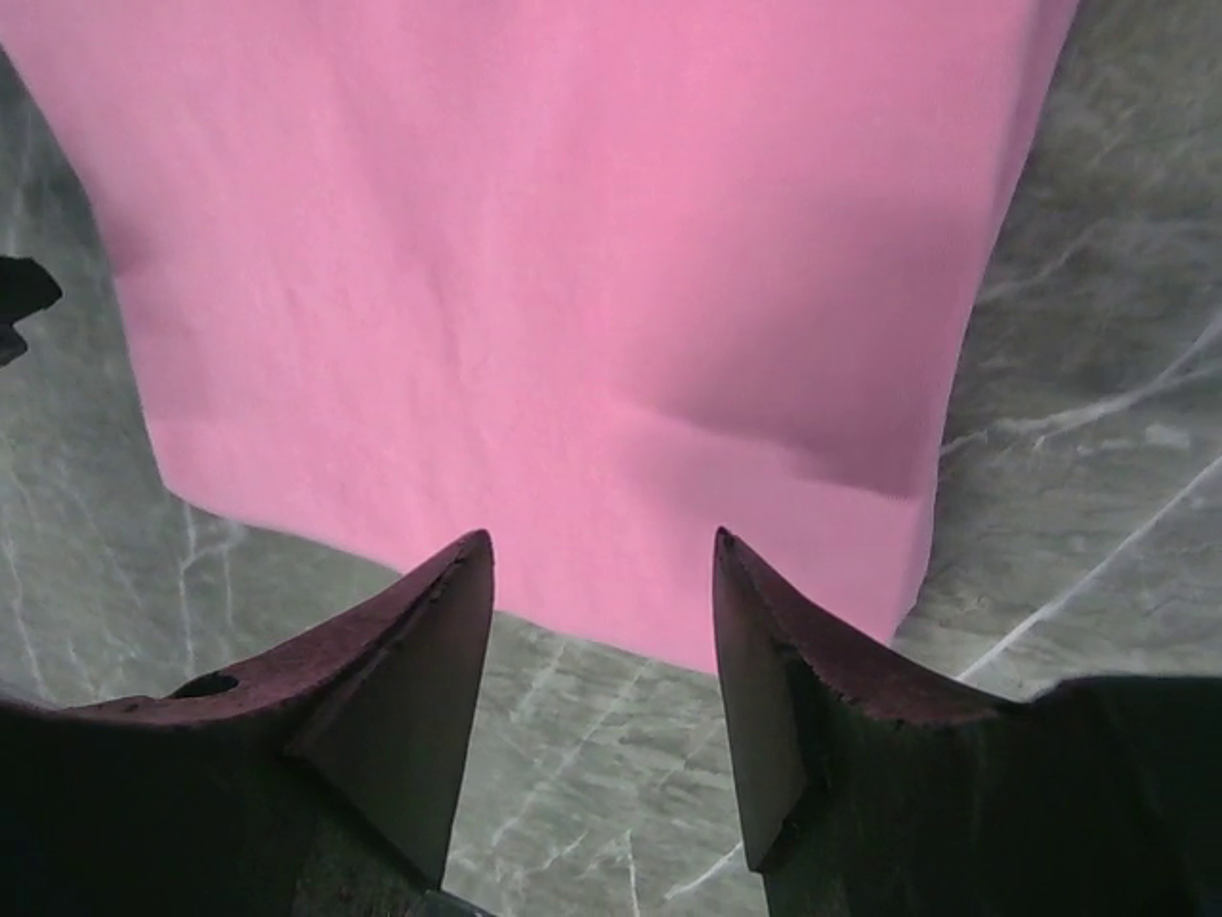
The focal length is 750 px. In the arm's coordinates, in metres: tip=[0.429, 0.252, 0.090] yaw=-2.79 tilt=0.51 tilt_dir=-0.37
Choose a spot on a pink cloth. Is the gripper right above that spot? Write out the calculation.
Pink cloth: at (600, 281)
Going straight down, the gripper lands at: (675, 446)
Offset right in the picture ~ -0.020 m
Offset up in the picture ~ 0.038 m
Picture right, in the arm's axes = (cos(yaw), sin(yaw)) = (cos(-2.79), sin(-2.79)) = (-0.939, -0.344)
Picture up, in the arm's axes = (-sin(yaw), cos(yaw)) = (0.344, -0.939)
Move = offset right * picture right + offset up * picture up = -0.020 * (-0.939, -0.344) + 0.038 * (0.344, -0.939) = (0.032, -0.029) m
Goal = tip + move = (0.429, 0.252) + (0.032, -0.029) = (0.461, 0.223) m
Length of the move = sqrt(0.032**2 + (-0.029)**2) = 0.043 m
Lined up (within 0.02 m)? 0.043 >= 0.02, so no
